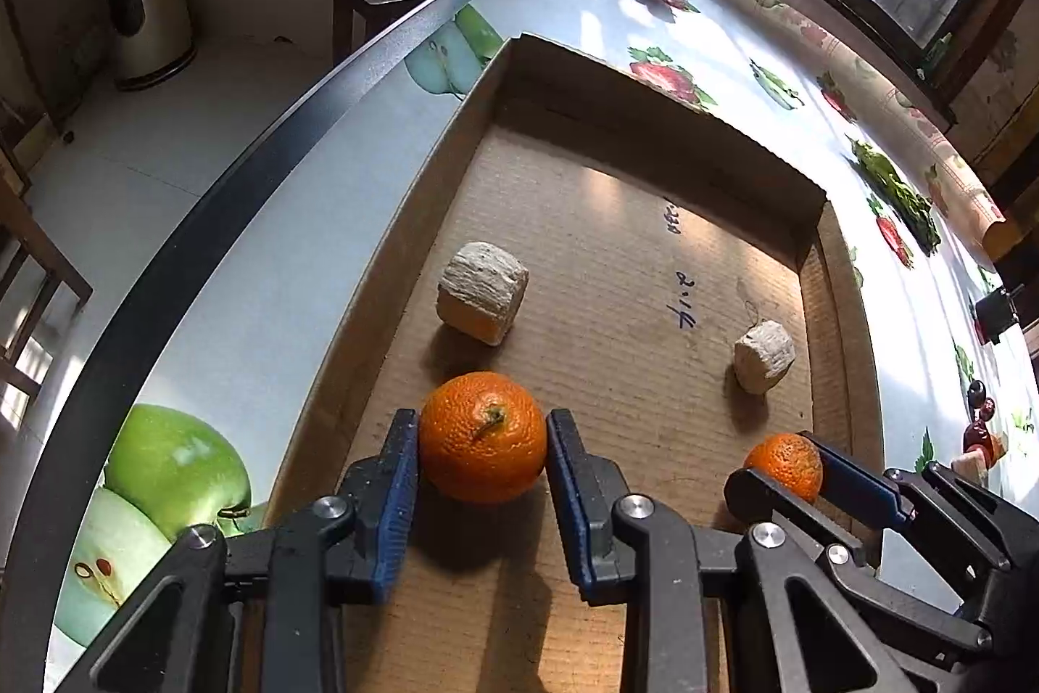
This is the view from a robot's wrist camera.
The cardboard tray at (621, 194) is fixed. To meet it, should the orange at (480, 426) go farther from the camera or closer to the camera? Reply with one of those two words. farther
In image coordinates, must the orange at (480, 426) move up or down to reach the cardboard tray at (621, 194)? up
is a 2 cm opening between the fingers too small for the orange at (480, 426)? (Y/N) Y
